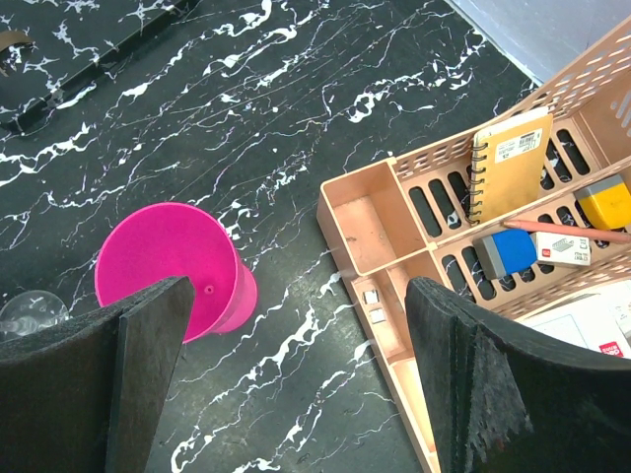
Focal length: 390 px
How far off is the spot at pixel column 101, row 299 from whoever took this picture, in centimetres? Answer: Roughly 21.8 cm.
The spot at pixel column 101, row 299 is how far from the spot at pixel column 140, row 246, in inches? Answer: Roughly 1.9 in.
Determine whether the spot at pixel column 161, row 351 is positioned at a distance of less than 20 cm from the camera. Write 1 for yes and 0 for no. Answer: 1
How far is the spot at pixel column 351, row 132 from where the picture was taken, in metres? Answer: Roughly 0.428 m.
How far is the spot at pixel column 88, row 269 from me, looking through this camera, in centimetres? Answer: Roughly 38.4 cm.
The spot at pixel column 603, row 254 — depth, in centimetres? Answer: Roughly 40.4 cm.
